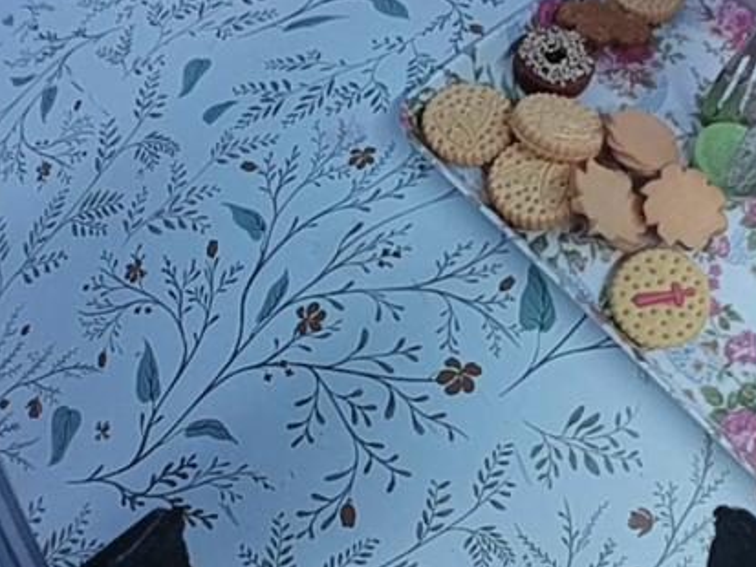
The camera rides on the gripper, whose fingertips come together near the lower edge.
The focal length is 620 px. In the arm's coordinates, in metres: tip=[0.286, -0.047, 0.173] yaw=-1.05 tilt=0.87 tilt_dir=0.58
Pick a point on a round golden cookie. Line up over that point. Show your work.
Round golden cookie: at (661, 295)
Spot straight below the gripper: (475, 520)
Gap right in the picture ≈ 0.087 m
Gap up in the picture ≈ 0.097 m
Picture right, in the arm's axes = (cos(yaw), sin(yaw)) = (cos(-1.05), sin(-1.05)) = (0.498, -0.867)
Picture up, in the arm's axes = (-sin(yaw), cos(yaw)) = (0.867, 0.498)
Move = gap right × picture right + gap up × picture up = 0.087 × (0.498, -0.867) + 0.097 × (0.867, 0.498) = (0.127, -0.027) m
Goal = tip + move = (0.286, -0.047) + (0.127, -0.027) = (0.413, -0.074) m
Length of the move = √(0.127² + (-0.027)²) = 0.130 m
Lined up before moving (within 0.02 m)? 0.130 ≥ 0.02, so no
